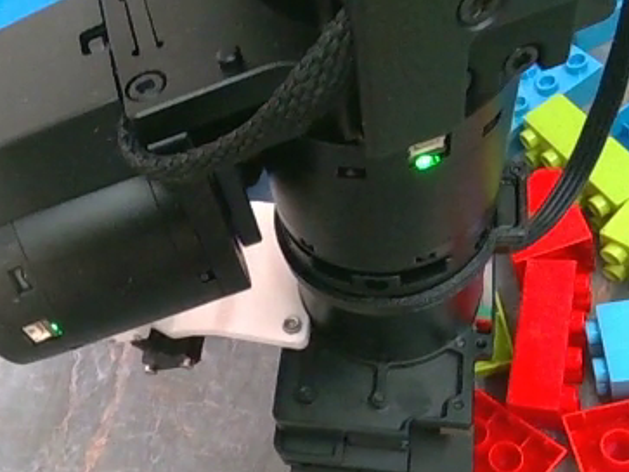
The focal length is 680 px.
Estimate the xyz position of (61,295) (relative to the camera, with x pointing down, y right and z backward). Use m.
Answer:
(0.012, -0.053, -0.137)

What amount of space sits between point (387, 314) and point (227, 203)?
63 mm

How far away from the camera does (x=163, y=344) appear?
24.4 cm

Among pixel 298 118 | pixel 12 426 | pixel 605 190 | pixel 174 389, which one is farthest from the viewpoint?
pixel 12 426

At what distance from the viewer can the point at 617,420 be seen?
0.887 ft

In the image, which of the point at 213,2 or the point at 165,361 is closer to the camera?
the point at 213,2

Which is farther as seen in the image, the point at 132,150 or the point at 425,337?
the point at 425,337

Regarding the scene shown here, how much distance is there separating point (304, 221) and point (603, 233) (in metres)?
0.177

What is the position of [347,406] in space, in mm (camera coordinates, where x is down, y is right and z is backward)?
(53, 10, -210)

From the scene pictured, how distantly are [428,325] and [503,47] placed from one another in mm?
104

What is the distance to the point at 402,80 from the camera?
10.3cm

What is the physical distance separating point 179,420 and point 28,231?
0.816ft

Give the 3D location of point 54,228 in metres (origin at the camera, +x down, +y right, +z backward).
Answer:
(-0.002, -0.052, -0.132)

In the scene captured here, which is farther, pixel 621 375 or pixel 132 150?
pixel 621 375

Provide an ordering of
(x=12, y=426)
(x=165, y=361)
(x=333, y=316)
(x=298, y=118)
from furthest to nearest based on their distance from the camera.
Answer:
(x=12, y=426) > (x=165, y=361) > (x=333, y=316) > (x=298, y=118)

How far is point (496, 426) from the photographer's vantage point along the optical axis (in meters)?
0.280

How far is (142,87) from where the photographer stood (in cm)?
11.8

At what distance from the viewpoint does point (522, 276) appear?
1.009 ft

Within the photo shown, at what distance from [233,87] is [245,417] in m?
0.259

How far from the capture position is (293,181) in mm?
151

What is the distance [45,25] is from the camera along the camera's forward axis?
0.133 meters

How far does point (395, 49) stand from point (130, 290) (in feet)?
0.248

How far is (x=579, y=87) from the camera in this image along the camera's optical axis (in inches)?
13.93
